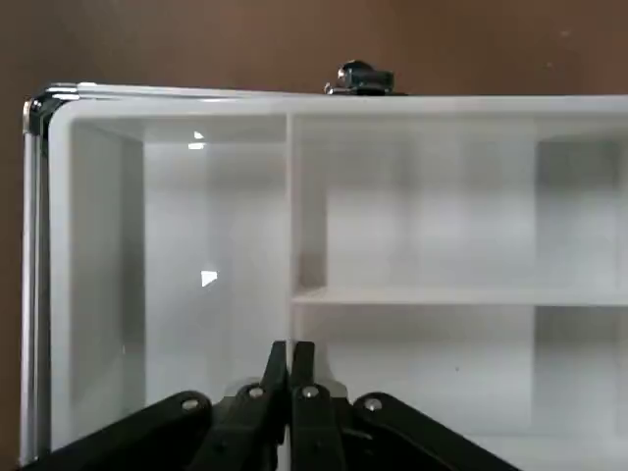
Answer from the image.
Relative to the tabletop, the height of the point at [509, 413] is 9.9 cm.
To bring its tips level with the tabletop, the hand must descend 10.3 cm.
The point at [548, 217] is 10.4 cm above the tabletop.
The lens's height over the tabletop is 25.9 cm.
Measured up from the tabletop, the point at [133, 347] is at 8.5 cm.
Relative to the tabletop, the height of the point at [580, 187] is 10.7 cm.
